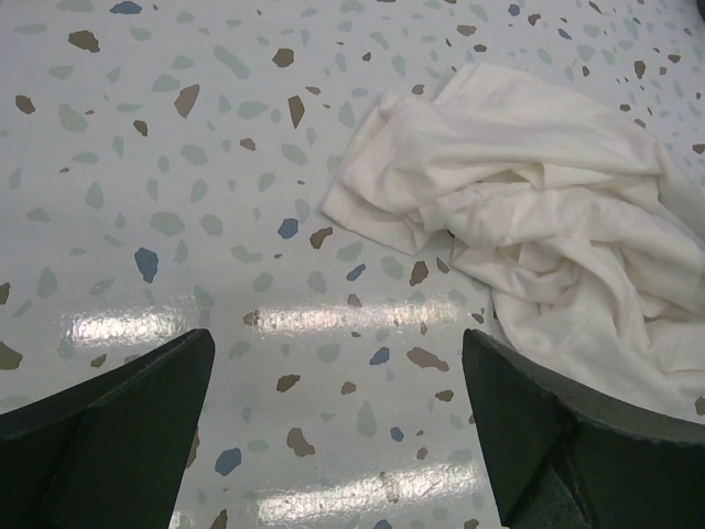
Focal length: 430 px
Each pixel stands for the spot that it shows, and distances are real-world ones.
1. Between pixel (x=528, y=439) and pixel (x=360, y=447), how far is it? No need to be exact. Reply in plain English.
Around 0.19m, point to point.
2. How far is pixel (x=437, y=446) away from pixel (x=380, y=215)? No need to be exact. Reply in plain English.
0.16m
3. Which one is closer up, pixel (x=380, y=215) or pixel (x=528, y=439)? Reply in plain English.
It's pixel (x=528, y=439).
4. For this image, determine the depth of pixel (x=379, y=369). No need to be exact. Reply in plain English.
Approximately 0.28m.
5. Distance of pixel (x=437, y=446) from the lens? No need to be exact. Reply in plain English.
Somewhere near 0.28m.
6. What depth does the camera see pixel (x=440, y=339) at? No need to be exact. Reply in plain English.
0.30m or so.
